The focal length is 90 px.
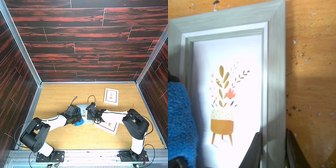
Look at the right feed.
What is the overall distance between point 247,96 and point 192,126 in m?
0.064

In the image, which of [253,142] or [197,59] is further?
[197,59]

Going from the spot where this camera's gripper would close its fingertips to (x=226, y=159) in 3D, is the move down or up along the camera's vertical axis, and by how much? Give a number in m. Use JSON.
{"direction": "down", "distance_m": 0.030}

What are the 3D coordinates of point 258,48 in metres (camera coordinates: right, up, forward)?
(0.008, 0.037, 0.105)

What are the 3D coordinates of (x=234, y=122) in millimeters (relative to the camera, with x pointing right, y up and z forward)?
(-18, -40, 111)

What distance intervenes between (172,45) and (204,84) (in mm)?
64

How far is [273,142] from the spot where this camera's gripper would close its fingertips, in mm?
10

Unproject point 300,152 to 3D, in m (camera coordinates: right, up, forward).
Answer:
(0.034, -0.045, 0.061)

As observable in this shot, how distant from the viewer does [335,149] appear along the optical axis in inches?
2.99

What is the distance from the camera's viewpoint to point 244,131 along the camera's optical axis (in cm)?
10.6

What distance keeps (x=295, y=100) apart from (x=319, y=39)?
6.3 centimetres

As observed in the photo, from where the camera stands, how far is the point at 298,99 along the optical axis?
0.297 ft

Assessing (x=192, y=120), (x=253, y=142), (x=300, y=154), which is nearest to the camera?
(x=300, y=154)

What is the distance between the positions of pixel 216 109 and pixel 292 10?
137 mm

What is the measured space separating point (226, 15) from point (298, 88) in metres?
0.112

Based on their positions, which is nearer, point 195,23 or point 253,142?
point 253,142

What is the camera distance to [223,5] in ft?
0.434

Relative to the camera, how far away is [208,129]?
0.402 ft

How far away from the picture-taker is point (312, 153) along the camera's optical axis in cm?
8.3

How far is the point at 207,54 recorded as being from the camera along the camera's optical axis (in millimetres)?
127

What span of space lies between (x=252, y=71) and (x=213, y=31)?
2.53 inches

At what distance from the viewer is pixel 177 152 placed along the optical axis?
0.321 feet

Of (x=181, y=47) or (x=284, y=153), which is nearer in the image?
(x=284, y=153)

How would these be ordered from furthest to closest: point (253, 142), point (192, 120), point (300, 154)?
point (192, 120) > point (253, 142) > point (300, 154)

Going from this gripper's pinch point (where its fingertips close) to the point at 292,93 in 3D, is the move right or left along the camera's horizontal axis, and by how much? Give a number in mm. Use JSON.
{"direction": "right", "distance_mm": 25}

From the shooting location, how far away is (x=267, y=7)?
9.8 cm

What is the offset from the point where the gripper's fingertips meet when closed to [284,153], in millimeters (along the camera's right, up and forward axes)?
(10, -6, -16)
